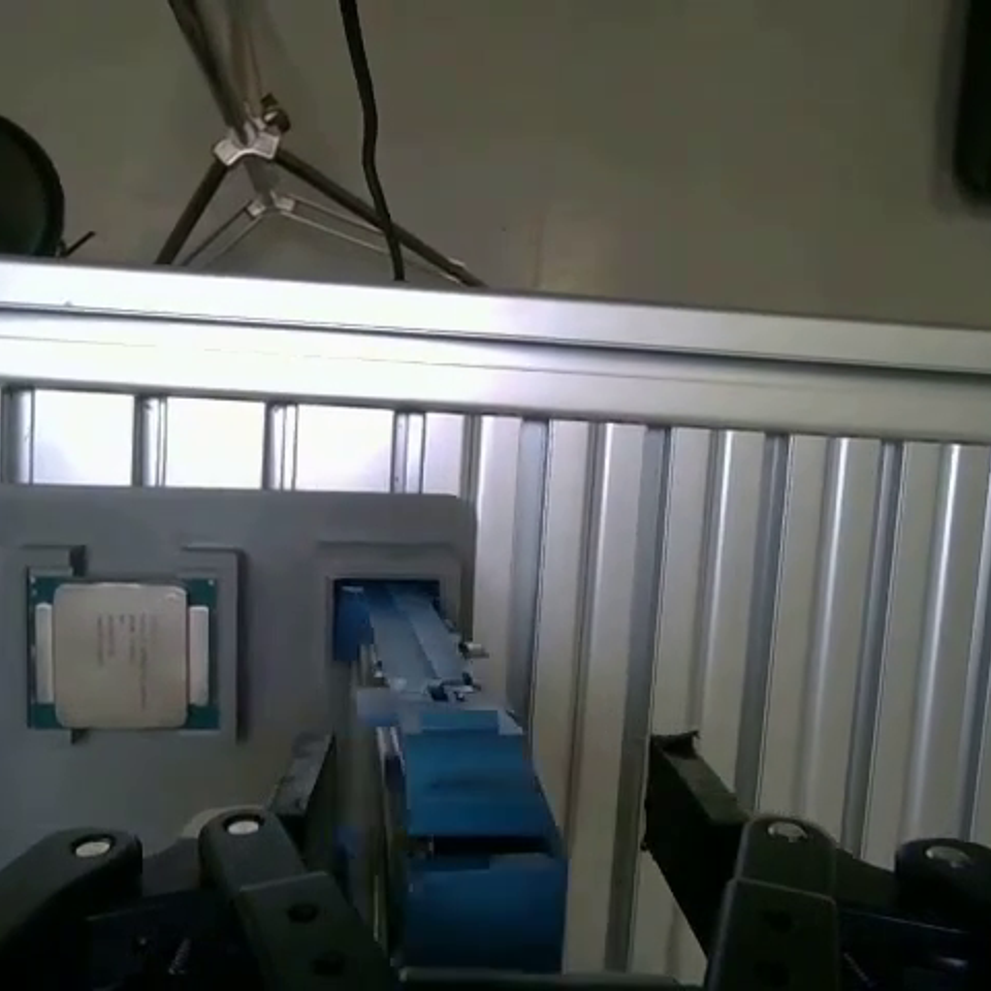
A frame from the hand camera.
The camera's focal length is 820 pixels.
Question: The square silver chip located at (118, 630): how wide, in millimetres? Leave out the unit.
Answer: 37

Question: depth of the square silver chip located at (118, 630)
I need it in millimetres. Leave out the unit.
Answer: 234

